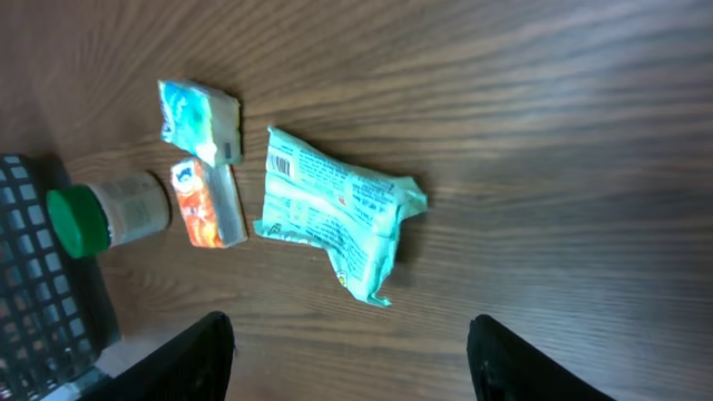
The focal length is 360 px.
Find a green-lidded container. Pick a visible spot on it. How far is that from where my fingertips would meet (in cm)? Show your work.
Where the fingertips would meet: at (352, 331), depth: about 9.5 cm
Green-lidded container: at (113, 212), depth: about 32.9 cm
Forward = object depth - fingertip depth = 32.9 - 9.5 = 23.4 cm
Right of the fingertips: about -22.0 cm
Down from the fingertips: about -2.2 cm
Straight-line distance = sqrt(forward^2 + right^2 + down^2) = sqrt(23.4^2 + (-22.0)^2 + (-2.2)^2) = 32.2 cm
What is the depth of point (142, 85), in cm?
34.5
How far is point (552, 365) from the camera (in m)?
0.065
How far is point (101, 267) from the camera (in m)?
0.571
